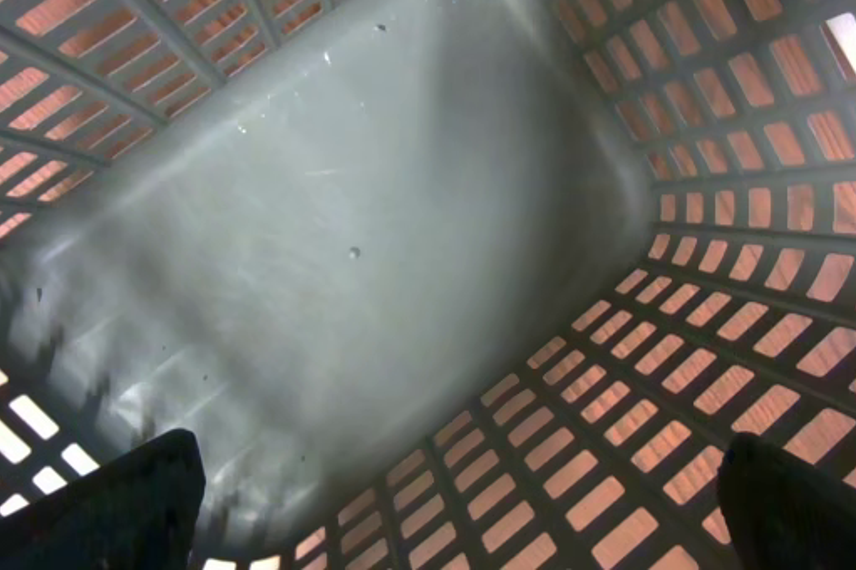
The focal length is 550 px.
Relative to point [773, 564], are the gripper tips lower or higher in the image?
Higher

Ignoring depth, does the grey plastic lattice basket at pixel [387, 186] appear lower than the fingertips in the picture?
No

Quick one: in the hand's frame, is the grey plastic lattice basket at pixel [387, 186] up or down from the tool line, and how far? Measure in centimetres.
Down 2.7 centimetres

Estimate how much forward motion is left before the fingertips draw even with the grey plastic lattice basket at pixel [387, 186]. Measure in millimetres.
245 millimetres

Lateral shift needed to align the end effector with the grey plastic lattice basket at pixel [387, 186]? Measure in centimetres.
Left 4.1 centimetres

